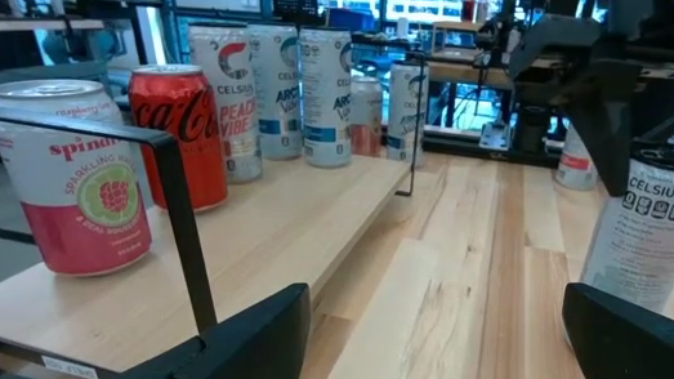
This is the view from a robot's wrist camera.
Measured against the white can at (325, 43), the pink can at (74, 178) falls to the left in the image.
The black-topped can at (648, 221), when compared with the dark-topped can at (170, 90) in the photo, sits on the right.
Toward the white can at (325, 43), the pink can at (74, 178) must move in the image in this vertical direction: up.
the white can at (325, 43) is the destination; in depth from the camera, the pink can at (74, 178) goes farther
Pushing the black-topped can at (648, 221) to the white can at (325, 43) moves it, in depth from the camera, farther
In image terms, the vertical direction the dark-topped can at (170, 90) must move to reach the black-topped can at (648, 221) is down.
